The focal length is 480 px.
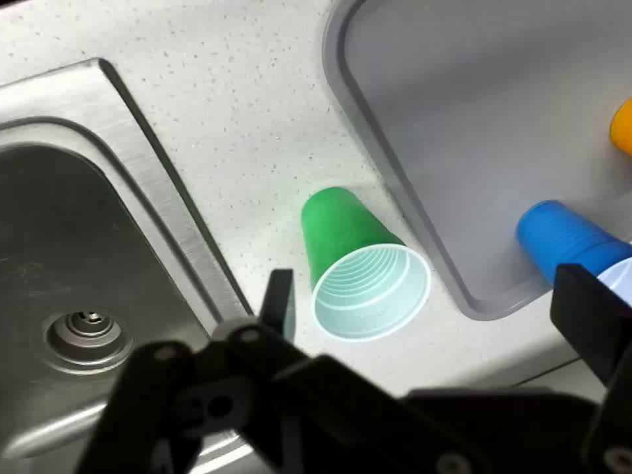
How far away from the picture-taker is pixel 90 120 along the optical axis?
1.140ft

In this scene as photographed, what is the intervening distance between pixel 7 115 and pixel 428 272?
313 millimetres

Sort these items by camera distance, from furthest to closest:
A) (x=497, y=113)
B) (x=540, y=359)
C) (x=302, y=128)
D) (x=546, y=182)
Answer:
(x=540, y=359) → (x=546, y=182) → (x=497, y=113) → (x=302, y=128)

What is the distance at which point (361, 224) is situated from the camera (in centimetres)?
35.8

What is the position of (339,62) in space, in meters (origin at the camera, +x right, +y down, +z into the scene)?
(0.017, -0.130, 0.354)

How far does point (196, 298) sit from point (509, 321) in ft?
1.258

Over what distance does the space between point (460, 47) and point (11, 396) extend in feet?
2.174

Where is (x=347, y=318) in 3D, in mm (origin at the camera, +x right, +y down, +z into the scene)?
(26, 66, 392)

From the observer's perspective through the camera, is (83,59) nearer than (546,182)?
Yes

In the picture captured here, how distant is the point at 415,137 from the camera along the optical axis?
16.46 inches

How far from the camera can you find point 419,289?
1.217 ft

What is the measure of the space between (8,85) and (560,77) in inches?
17.14

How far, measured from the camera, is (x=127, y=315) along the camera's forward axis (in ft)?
1.690

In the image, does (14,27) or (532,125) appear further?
(532,125)

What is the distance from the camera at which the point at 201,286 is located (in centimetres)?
45.4

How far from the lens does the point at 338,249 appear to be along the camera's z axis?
1.114 ft

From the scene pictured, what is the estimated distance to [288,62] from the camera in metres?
0.361

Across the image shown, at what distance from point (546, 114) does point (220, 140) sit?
29.8 centimetres

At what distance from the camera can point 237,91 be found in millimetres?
364

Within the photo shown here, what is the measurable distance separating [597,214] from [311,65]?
37.2cm

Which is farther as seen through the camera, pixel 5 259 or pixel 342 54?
pixel 5 259

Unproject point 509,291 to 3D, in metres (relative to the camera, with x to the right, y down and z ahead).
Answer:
(0.229, 0.065, 0.560)

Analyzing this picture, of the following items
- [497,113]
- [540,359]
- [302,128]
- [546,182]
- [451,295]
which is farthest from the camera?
[540,359]
